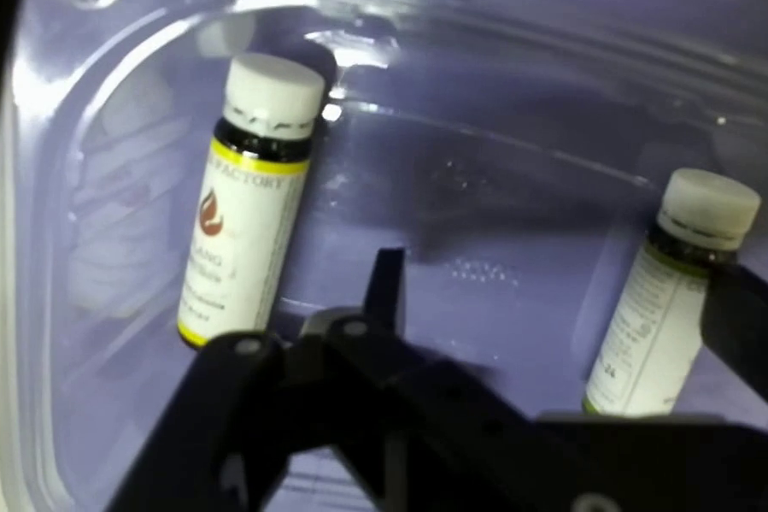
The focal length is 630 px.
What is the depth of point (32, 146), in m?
0.169
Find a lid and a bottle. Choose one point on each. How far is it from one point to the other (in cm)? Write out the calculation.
Lid: at (274, 87), depth ≈ 14.5 cm
Bottle: at (650, 348), depth ≈ 16.3 cm
Gap across the image ≈ 11.3 cm
Depth gap = 16.3 - 14.5 = 1.8 cm
Total distance = sqrt(gap across the image^2 + depth gap^2) = sqrt(11.3^2 + 1.8^2) = 11.4 cm
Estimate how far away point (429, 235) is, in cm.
18.0
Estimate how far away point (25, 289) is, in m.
0.187
